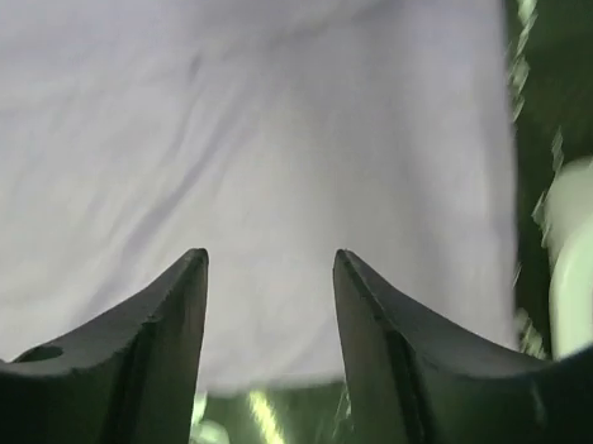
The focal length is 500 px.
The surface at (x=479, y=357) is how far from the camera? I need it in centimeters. 7.4 cm from the camera.
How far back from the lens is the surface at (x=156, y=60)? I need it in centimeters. Somewhere near 24.9 cm.
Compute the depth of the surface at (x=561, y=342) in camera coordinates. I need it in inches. It's about 7.4 in away.
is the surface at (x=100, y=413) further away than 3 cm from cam Yes.
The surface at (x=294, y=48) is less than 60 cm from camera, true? Yes.
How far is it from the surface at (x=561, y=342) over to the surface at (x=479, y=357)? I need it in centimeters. Straight line: 13.6 cm.
